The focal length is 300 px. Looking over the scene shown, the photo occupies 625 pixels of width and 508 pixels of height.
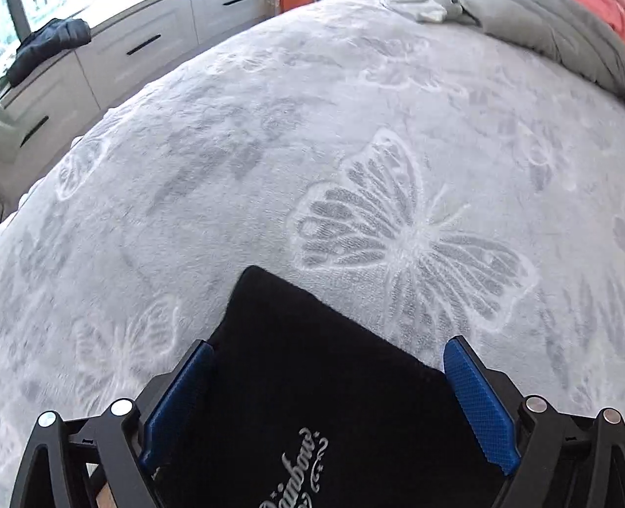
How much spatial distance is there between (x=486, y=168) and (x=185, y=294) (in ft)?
0.628

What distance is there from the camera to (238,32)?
3.390ft

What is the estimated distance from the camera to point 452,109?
0.201 meters

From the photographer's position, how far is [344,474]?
0.088 metres

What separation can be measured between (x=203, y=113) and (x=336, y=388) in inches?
7.52

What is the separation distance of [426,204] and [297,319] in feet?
0.308

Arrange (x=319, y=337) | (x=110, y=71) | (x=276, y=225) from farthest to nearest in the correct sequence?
(x=110, y=71) → (x=276, y=225) → (x=319, y=337)

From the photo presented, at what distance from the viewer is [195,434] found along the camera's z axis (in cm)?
9.3

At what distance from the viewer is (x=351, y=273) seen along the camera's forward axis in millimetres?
134

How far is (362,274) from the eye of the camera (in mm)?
135

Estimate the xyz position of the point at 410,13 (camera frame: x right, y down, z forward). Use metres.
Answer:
(0.128, -0.336, 0.310)

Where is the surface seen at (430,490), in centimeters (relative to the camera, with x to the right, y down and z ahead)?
(4.3, 8.9, 8.4)

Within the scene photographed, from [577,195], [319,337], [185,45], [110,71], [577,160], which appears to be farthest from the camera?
[185,45]

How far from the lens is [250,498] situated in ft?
0.272

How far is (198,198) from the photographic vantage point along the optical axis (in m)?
0.153

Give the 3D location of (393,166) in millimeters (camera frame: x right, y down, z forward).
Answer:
(46, -51, 167)

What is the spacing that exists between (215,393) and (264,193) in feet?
0.325

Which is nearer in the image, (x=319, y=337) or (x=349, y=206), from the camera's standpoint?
(x=319, y=337)

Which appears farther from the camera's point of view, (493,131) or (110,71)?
(110,71)

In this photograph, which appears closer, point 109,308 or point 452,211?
point 109,308

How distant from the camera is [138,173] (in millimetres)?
163

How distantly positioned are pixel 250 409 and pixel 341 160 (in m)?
0.134

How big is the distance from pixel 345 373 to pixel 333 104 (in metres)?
0.172
